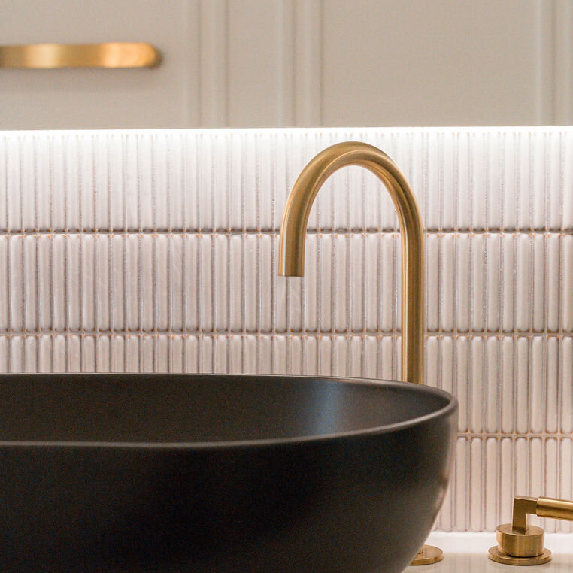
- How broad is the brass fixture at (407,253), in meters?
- About 0.106 m.
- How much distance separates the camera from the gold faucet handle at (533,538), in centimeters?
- 97.9 cm, roughly.
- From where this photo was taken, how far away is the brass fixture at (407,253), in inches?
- Looks like 38.5 in.
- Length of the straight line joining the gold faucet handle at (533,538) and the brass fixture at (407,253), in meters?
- About 0.238 m apart.
